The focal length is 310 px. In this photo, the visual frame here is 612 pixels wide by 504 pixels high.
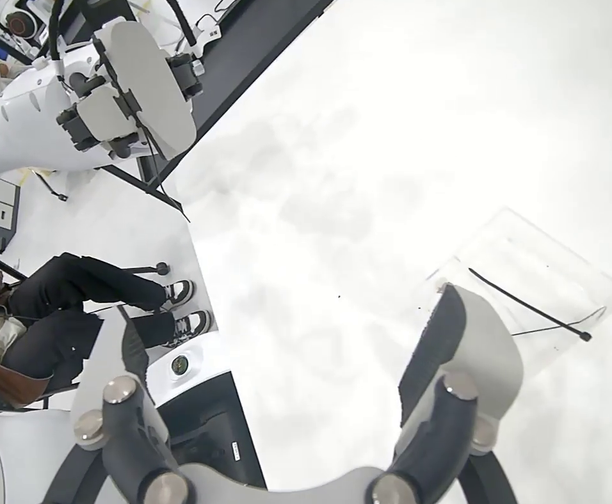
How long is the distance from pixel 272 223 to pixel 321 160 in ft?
0.317

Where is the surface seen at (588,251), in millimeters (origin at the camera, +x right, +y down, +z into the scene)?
(210, 0, 231)

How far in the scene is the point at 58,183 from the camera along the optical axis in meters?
2.268

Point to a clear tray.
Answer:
(533, 248)

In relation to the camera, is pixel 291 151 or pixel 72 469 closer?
pixel 72 469

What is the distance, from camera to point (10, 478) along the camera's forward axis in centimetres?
28.9

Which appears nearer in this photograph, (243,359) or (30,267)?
(243,359)

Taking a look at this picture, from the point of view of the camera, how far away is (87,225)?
183.4 centimetres

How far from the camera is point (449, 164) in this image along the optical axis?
30.5cm

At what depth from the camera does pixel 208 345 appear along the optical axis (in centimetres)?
64.8

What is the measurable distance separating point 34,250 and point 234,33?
2.242 meters

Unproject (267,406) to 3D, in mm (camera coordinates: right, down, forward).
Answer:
(-45, 170, 317)

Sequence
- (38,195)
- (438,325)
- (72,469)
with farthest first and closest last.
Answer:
(38,195), (438,325), (72,469)

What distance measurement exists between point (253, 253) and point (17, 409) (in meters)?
1.105

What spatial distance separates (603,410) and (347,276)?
0.217 meters

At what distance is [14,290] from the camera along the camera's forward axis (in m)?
0.955

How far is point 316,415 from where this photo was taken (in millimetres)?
290

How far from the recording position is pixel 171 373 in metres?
0.650
